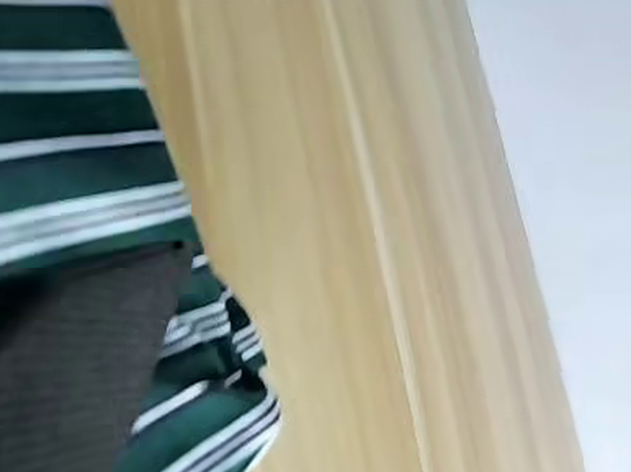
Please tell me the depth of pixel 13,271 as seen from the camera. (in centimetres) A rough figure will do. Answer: 15 cm from the camera.
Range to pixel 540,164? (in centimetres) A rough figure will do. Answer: The depth is 61 cm.
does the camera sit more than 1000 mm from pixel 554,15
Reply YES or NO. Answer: NO.
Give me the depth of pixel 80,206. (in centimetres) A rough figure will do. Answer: Looks like 18 cm.
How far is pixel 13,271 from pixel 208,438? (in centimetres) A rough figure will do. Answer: Close to 9 cm.
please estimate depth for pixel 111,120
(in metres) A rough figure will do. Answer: The depth is 0.20 m.
